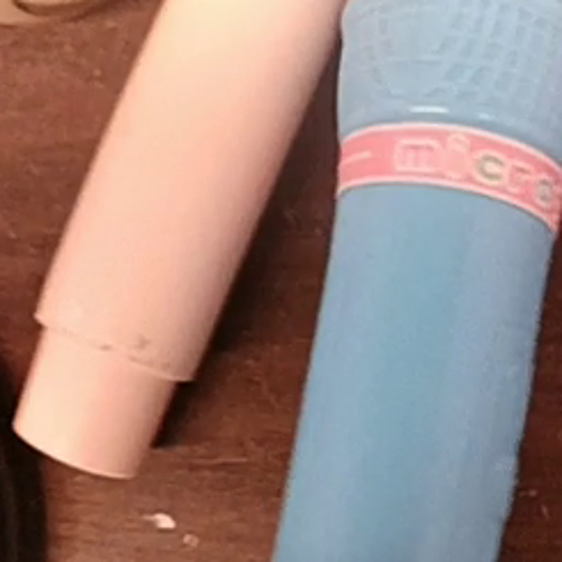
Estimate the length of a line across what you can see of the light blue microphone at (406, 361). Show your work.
Physical size ≈ 3.2 cm
Edges: (313, 348), (534, 379)
Size in the image = √((534 - 313)² + (379 - 348)²) = 223 px
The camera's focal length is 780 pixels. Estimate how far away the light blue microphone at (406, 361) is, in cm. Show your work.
Depth = focal length × physical size / size in the image = 780 × 3.2 / 223 = 11.2 cm
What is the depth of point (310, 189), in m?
0.152
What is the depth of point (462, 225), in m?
0.104
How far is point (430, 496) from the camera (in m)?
0.100
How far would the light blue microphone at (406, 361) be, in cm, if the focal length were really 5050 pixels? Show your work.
Depth = focal length × physical size / size in the image = 5050 × 3.2 / 223 = 72.5 cm
